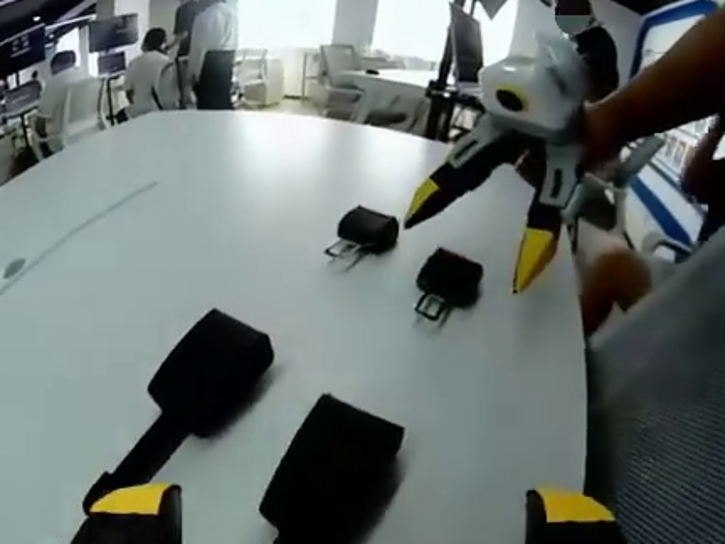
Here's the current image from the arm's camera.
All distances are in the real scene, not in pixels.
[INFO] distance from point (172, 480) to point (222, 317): 10.4 cm
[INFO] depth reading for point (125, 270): 28.0 cm
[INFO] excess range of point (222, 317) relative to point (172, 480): 6.2 cm
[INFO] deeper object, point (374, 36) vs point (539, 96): point (374, 36)
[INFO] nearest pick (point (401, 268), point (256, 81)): point (401, 268)
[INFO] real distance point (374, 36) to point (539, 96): 473.8 cm
